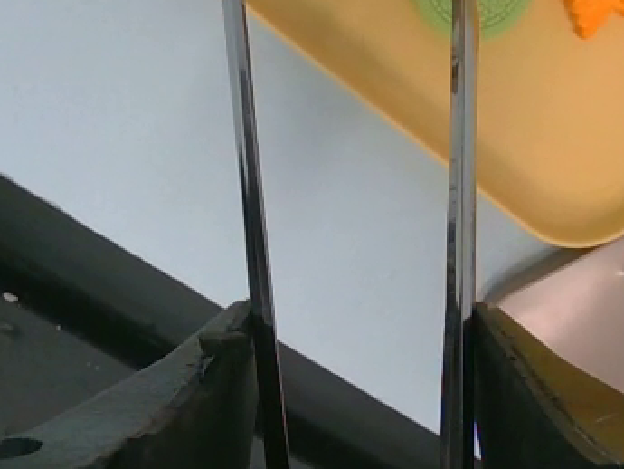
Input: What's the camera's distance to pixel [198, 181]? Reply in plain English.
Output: The camera sees pixel [198, 181] at a depth of 27.7 centimeters.
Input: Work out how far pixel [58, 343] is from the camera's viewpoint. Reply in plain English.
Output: Pixel [58, 343] lies at roughly 29.7 centimeters from the camera.
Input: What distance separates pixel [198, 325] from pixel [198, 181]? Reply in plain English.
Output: Pixel [198, 325] and pixel [198, 181] sit about 6.1 centimeters from each other.
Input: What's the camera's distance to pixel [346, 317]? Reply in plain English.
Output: Pixel [346, 317] lies at roughly 29.4 centimeters from the camera.
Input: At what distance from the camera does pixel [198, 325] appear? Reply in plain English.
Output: The distance from the camera to pixel [198, 325] is 29.8 centimeters.
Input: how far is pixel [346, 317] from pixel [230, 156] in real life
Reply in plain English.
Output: Pixel [346, 317] lies at a distance from pixel [230, 156] of about 8.1 centimeters.
